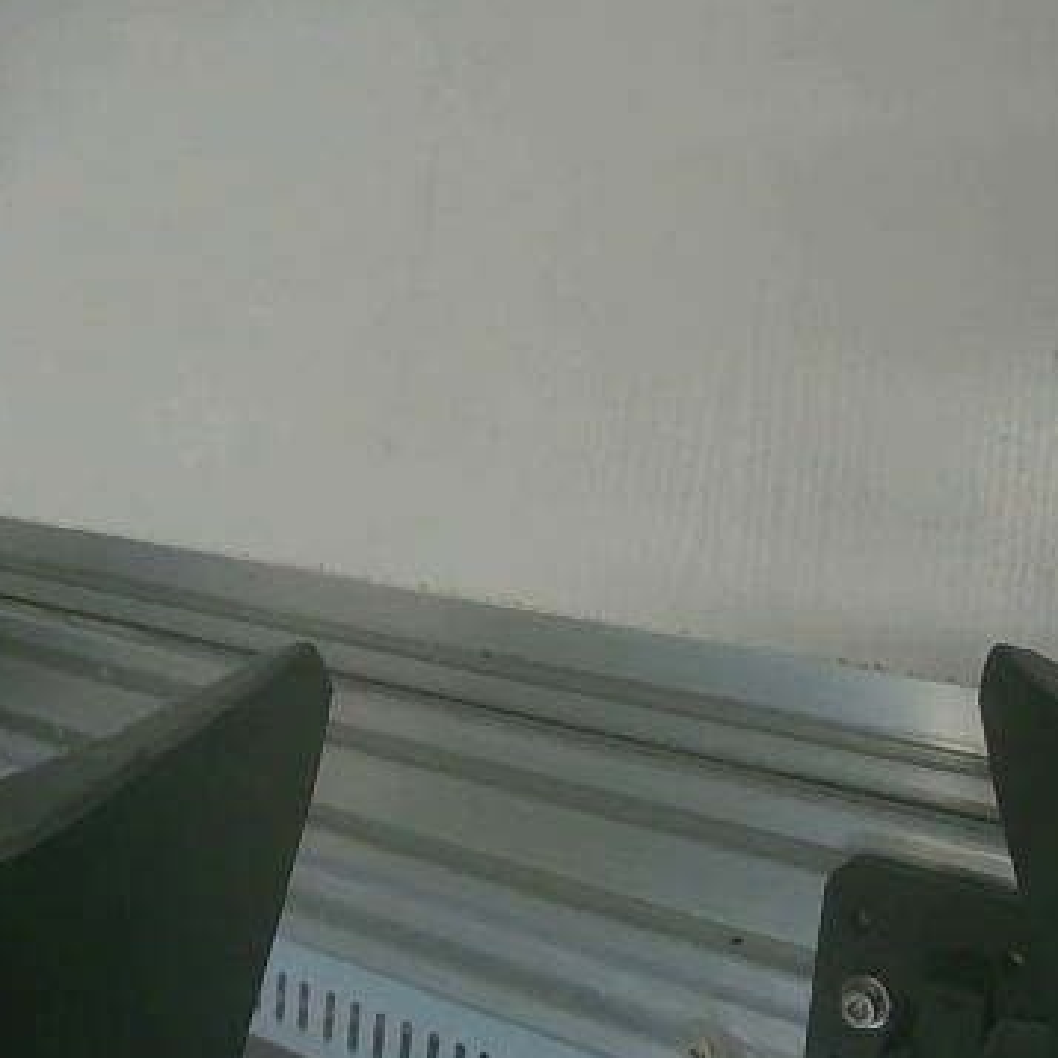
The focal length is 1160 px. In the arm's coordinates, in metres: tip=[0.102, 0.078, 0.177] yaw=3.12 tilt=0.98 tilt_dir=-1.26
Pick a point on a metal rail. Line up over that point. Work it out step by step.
Metal rail: pixel (594, 694)
Going straight down, the gripper lands at: (962, 593)
Gap right in the picture ≈ -0.112 m
Gap up in the picture ≈ -0.033 m
Picture right, in the arm's axes = (cos(yaw), sin(yaw)) = (cos(3.12), sin(3.12)) = (-1.000, 0.022)
Picture up, in the arm's axes = (-sin(yaw), cos(yaw)) = (-0.022, -1.000)
Move = gap right · picture right + gap up · picture up = -0.112 · (-1.000, 0.022) + (-0.033) · (-0.022, -1.000) = (0.113, 0.031) m
Goal = tip + move = (0.102, 0.078) + (0.113, 0.031) = (0.215, 0.109) m
Distance to move = √(0.113² + 0.031²) = 0.117 m
Lined up to begin with (within 0.02 m)? 0.117 ≥ 0.02, so no
